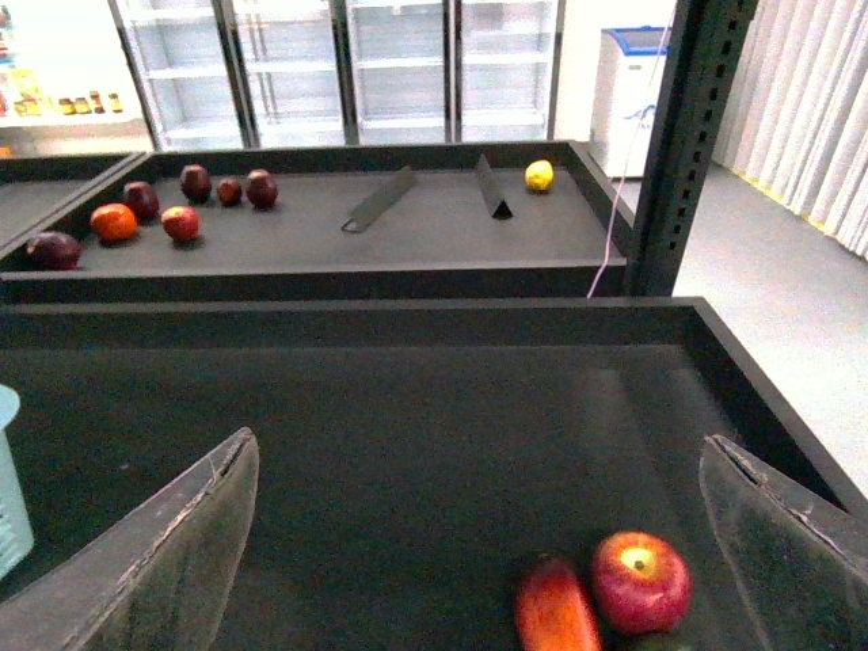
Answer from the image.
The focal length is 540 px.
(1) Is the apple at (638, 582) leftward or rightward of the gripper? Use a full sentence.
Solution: Measured against the claw, the apple at (638, 582) lies right.
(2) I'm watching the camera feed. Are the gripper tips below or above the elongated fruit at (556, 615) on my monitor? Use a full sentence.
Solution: The gripper tips appear above the elongated fruit at (556, 615) in the image.
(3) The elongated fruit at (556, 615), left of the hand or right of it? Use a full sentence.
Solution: With the gripper as reference, the elongated fruit at (556, 615) sits to the right.
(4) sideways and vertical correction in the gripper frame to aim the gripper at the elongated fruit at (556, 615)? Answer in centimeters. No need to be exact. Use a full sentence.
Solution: The sideways and vertical offset from the gripper's axis to the elongated fruit at (556, 615) is 9 centimeters right and 33 centimeters down.
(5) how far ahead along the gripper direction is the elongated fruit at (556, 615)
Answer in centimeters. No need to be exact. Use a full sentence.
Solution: Ignoring sideways offset, the elongated fruit at (556, 615) is ahead of the fingertips along the approach axis by 18 centimeters.
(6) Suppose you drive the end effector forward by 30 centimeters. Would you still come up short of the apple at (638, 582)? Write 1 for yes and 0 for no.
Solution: 0
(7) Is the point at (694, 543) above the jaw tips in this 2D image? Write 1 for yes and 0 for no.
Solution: 0.
